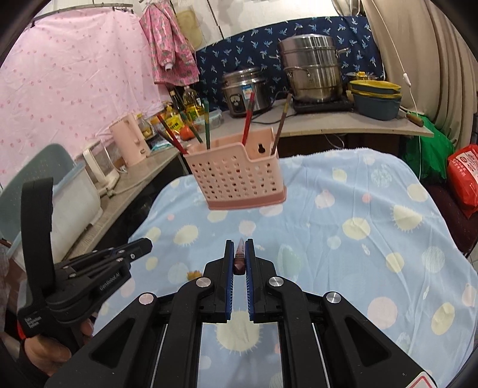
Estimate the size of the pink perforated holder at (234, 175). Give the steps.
True size ≈ 15.9 cm
Opposite edges: (227, 136), (243, 208)
Apparent size = √((243 − 227)² + (208 − 136)²) = 74 px
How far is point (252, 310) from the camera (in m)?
0.06
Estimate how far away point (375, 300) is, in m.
0.17
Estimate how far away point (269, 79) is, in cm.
98.2
